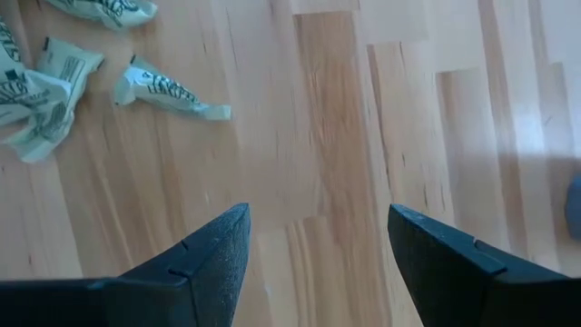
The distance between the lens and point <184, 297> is 57 mm.
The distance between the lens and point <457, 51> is 199 mm.
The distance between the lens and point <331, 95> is 177 mm.
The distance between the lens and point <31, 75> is 119 mm.
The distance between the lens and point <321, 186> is 177 mm.
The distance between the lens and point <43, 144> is 132 mm.
